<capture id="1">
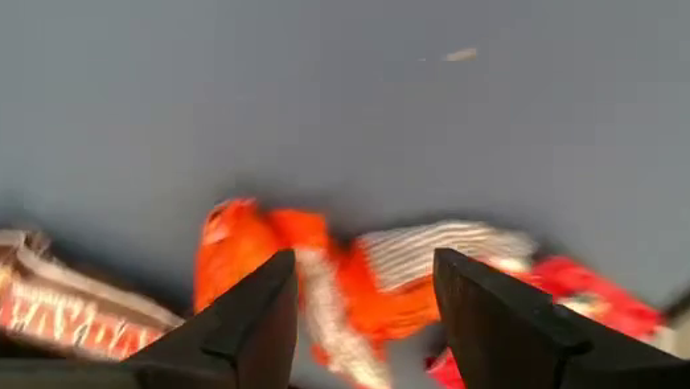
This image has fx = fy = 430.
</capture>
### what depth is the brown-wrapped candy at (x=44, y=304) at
5.5 inches, roughly.

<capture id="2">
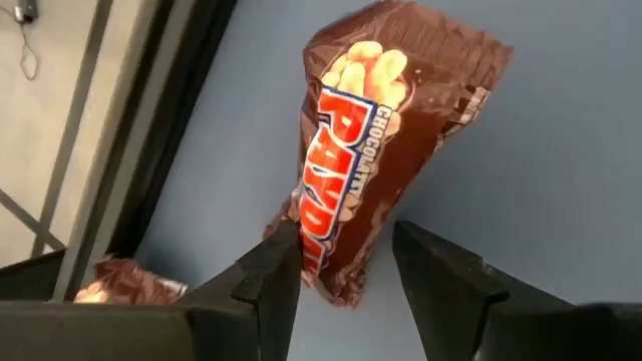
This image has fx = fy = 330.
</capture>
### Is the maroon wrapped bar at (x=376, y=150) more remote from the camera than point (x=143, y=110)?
Nope

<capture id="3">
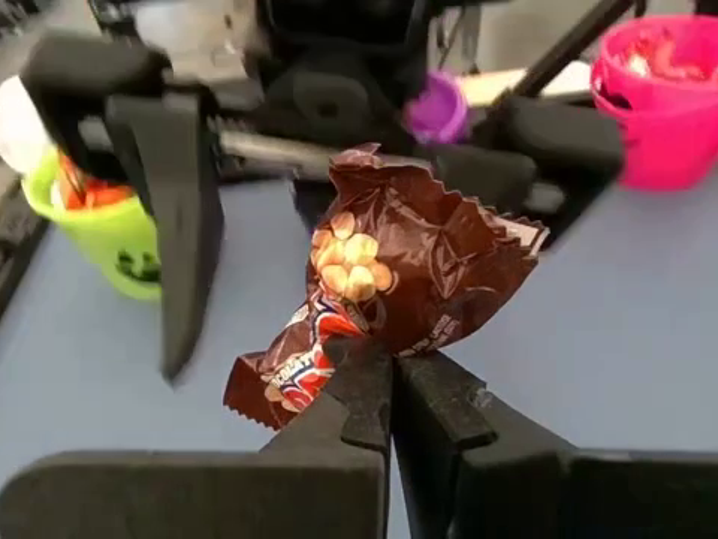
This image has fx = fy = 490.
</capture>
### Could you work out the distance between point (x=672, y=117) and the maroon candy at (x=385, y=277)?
Best guess: 17.1 inches.

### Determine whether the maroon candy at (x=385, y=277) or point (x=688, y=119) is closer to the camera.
The closer one is the maroon candy at (x=385, y=277).

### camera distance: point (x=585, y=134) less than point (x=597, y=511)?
Nope

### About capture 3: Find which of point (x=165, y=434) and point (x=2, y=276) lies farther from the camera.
Point (x=2, y=276) is the farther one.

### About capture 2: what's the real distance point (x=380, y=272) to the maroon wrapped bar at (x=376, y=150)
Just about 2.0 inches.

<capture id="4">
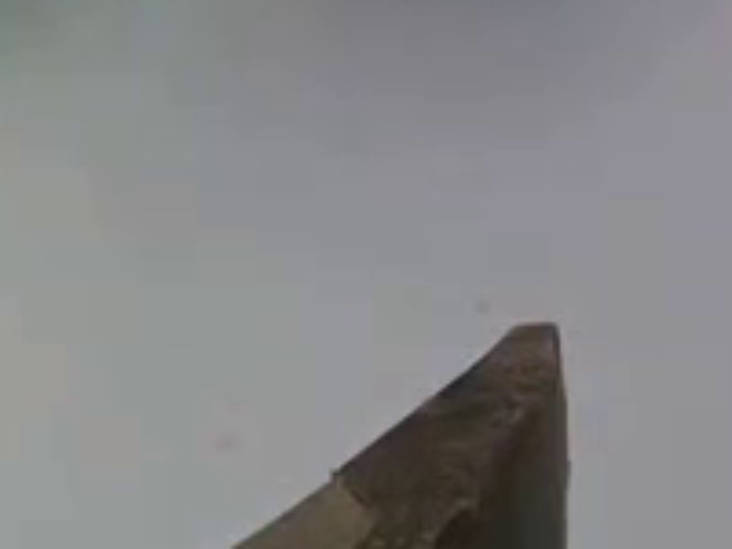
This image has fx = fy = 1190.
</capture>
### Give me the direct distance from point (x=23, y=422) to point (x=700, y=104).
Close to 7.8 inches.

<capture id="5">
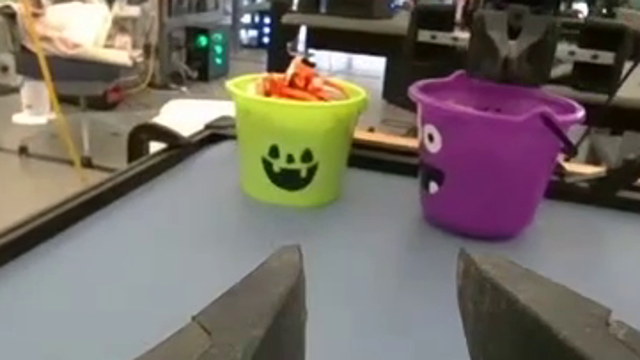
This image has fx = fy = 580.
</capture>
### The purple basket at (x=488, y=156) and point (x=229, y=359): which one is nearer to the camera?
Pretty sure it's point (x=229, y=359).

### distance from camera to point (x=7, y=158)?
120.5 inches from the camera.

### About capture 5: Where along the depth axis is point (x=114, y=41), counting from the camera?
Roughly 119.4 inches from the viewpoint.

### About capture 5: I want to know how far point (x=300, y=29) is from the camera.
Estimated at 45.5 inches.

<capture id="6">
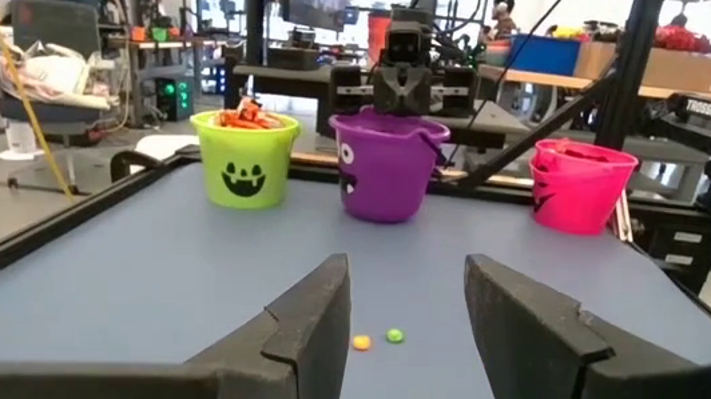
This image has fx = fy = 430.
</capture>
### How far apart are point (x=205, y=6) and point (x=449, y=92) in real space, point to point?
Looks like 207.3 inches.

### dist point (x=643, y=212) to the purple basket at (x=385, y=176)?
19.2 inches

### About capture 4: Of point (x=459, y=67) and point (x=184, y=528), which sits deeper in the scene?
That would be point (x=459, y=67).

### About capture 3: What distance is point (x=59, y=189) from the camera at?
14.5 inches, roughly.

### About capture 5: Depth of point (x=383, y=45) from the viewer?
43.5 inches from the camera.

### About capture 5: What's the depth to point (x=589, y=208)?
26.2 inches.

